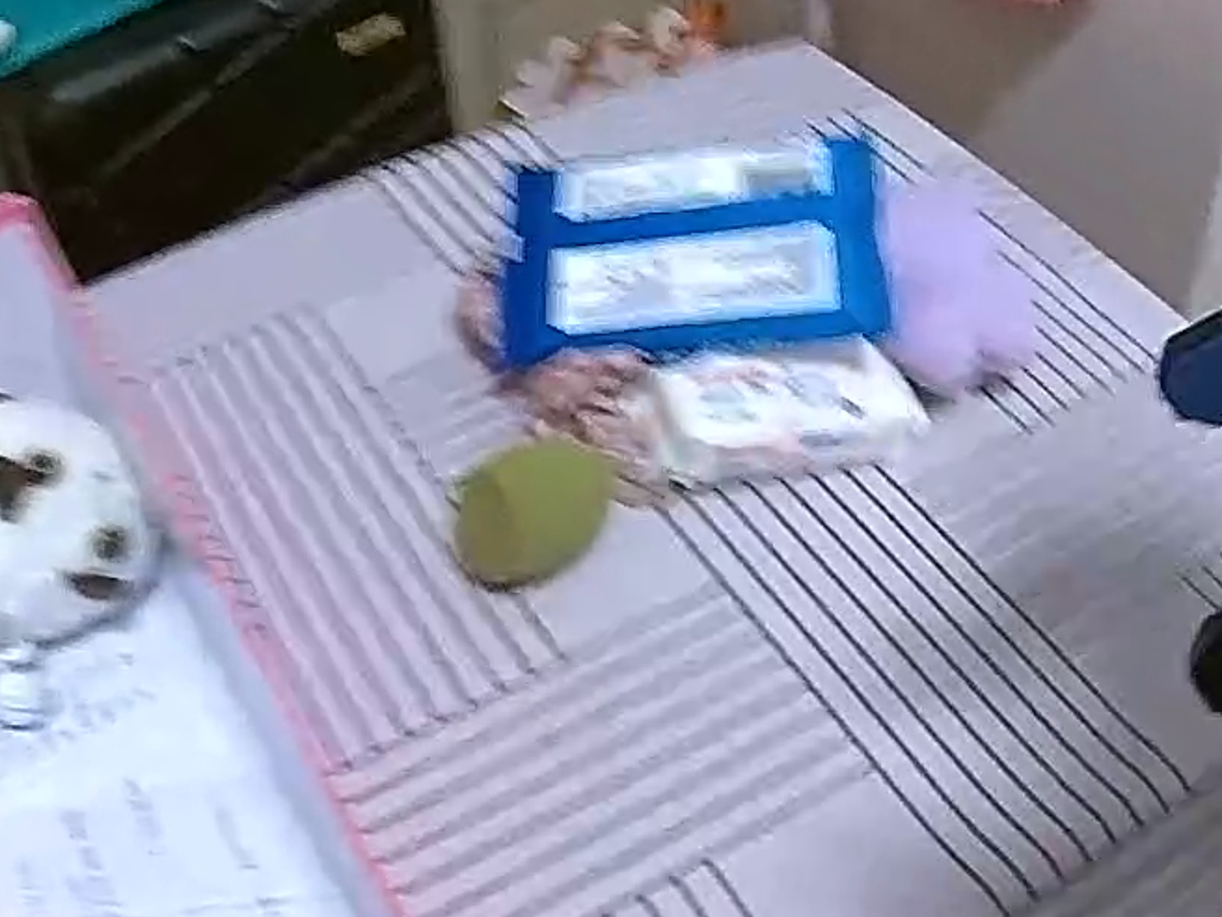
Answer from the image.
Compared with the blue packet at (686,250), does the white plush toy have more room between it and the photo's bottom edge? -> No.
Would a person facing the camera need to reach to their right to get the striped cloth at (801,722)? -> No.
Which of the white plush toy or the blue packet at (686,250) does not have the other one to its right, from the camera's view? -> The blue packet.
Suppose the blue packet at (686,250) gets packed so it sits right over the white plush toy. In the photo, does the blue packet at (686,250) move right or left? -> Left.
